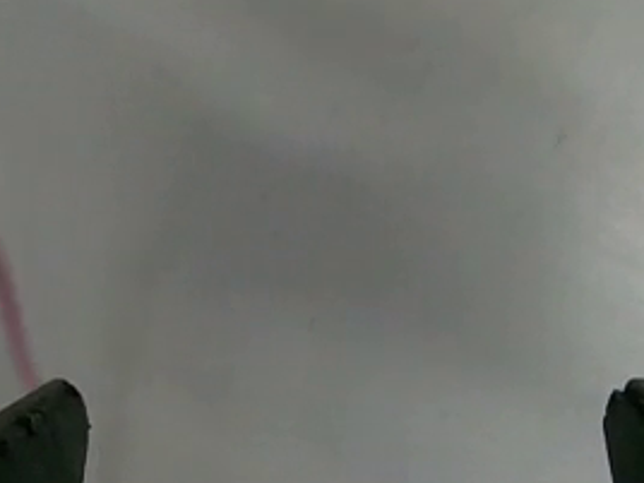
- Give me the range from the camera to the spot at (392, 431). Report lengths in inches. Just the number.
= 11.5
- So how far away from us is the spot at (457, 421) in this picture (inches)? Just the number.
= 11.4
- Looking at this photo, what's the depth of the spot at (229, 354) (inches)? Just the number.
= 11.7
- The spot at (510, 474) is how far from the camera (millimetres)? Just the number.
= 289
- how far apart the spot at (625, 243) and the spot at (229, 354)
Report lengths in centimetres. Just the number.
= 12.5
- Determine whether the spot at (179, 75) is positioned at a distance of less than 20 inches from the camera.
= yes
